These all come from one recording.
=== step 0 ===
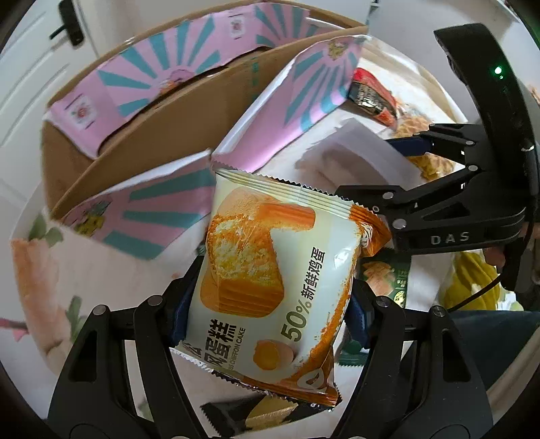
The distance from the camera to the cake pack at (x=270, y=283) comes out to 72 millimeters.
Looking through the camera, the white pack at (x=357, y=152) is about 149 millimeters away.
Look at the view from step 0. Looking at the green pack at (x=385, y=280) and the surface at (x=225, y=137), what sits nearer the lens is the surface at (x=225, y=137).
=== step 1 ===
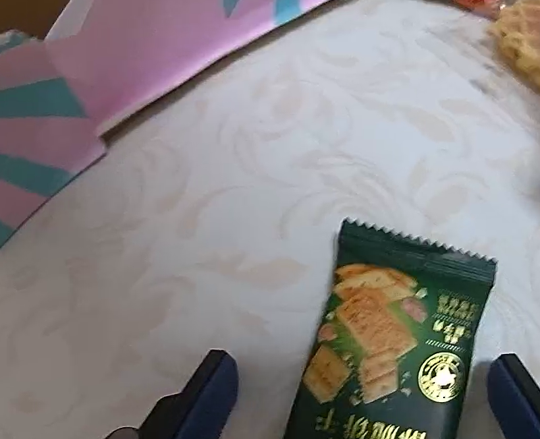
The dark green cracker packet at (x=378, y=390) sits 100 millimeters from the camera.
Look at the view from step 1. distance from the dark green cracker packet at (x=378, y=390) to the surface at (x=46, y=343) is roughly 126 millimeters
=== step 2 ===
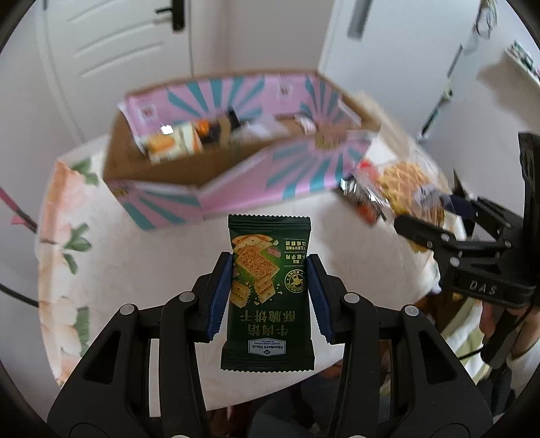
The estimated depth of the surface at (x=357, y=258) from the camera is 230 millimeters.
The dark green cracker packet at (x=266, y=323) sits 98 millimeters from the camera.
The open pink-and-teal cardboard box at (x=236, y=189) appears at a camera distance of 216 millimeters.
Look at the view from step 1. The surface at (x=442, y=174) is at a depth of 140 millimeters.
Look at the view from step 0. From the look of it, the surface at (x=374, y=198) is 119 millimeters from the camera.
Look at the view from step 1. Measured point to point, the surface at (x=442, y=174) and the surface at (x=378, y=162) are 24 millimeters apart.
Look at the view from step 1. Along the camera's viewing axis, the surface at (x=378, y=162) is 147 millimeters out.
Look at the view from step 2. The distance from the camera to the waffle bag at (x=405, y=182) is 163 millimeters.
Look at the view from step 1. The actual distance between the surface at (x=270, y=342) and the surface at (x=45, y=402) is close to 94 millimeters.
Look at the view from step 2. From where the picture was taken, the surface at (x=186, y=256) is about 212 millimeters away.
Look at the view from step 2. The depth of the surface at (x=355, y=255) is 232 millimeters.
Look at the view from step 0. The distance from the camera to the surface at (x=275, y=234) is 78 millimeters.
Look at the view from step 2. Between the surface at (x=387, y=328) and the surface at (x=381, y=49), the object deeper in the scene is the surface at (x=381, y=49).
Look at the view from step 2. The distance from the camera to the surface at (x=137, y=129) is 243 millimeters.
